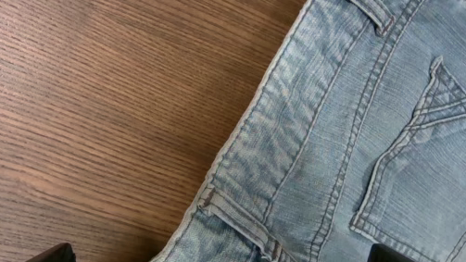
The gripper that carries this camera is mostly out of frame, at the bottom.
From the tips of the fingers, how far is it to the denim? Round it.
15 cm
